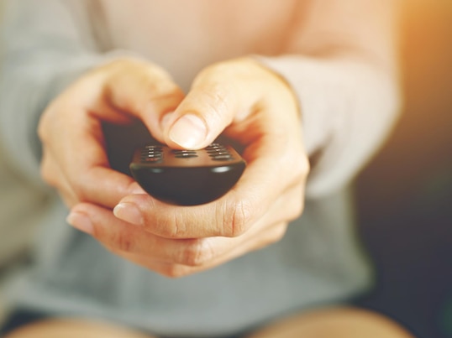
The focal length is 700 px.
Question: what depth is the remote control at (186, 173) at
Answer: about 294 millimeters

